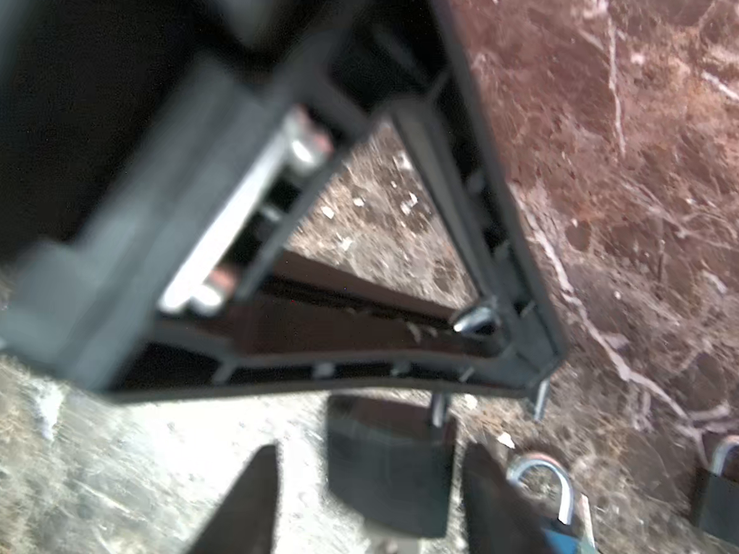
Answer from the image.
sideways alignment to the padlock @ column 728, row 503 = Right 19.0 cm.
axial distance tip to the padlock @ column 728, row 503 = 6.9 cm.
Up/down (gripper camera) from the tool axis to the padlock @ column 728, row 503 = Down.
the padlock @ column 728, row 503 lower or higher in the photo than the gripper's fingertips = Lower.
